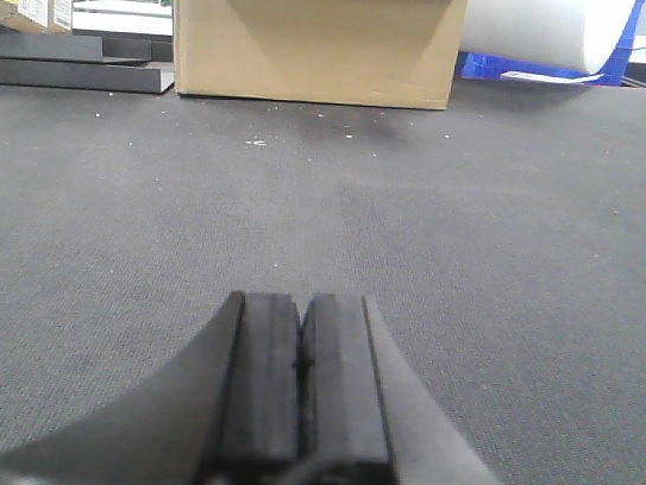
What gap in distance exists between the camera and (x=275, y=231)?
495mm

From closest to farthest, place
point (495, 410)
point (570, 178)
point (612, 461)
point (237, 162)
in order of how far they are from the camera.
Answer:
point (612, 461) < point (495, 410) < point (237, 162) < point (570, 178)

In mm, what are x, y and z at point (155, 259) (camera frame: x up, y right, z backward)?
(-13, -124, -431)

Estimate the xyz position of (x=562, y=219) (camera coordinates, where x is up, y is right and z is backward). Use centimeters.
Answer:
(2.3, 22.9, -58.3)

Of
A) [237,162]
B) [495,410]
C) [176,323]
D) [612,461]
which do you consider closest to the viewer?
[612,461]

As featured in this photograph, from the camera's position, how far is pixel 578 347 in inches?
15.19

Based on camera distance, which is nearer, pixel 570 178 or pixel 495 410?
pixel 495 410

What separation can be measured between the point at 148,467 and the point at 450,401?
283mm

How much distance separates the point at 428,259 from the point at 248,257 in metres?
0.144

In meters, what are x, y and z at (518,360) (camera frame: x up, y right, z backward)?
(-0.070, 0.116, -0.365)

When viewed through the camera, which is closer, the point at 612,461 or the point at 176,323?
the point at 612,461

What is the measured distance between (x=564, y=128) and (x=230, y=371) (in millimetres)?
934

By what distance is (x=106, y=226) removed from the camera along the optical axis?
1.553 ft

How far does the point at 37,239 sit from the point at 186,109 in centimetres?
43.0

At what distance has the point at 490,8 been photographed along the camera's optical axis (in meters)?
1.086

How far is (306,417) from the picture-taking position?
0.083 metres

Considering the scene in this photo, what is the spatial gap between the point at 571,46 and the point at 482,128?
1.121 ft

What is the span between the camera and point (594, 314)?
1.392ft

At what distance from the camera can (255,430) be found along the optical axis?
8.0 cm

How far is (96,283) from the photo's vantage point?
0.393 m

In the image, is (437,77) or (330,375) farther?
(437,77)

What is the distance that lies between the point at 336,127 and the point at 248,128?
0.126m

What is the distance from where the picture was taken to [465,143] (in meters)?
0.799
